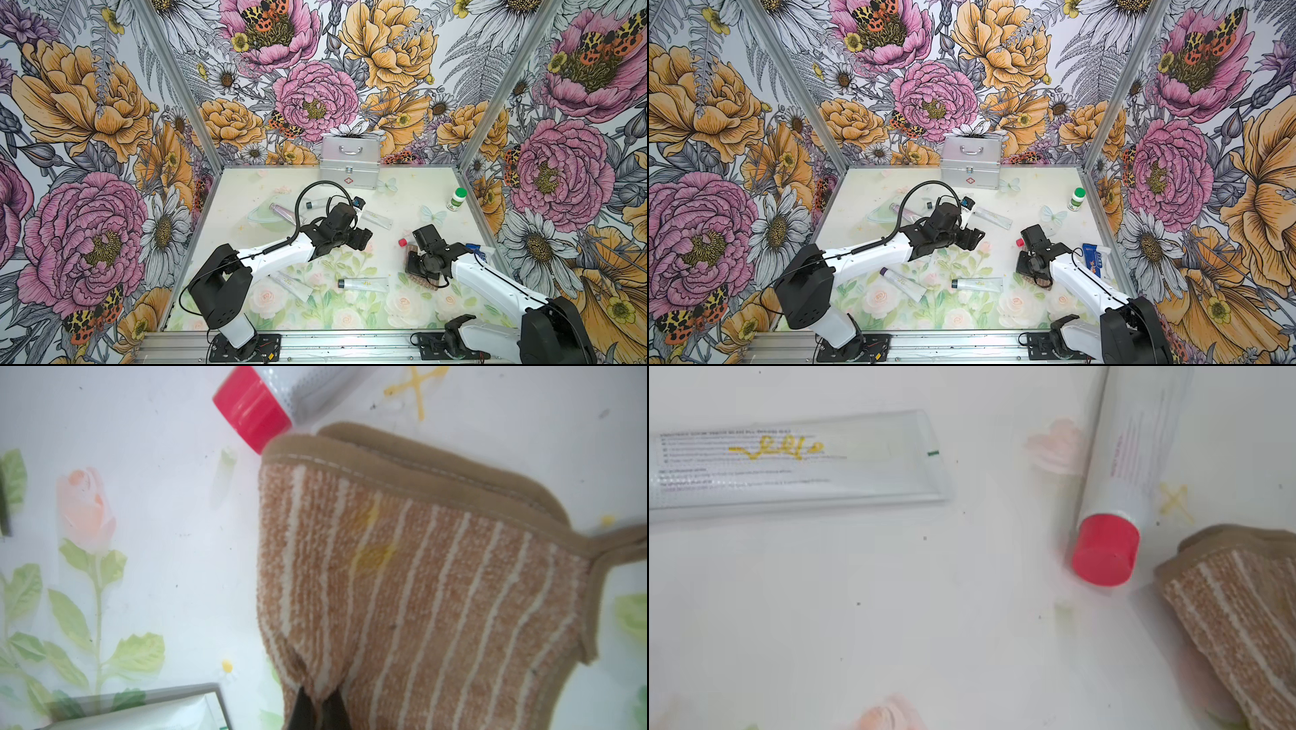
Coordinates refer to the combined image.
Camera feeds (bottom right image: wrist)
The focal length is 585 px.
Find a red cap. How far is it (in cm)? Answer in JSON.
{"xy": [1105, 551], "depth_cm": 26.0}
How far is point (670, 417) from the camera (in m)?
0.27
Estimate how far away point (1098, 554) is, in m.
0.26
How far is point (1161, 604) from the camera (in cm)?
28.0
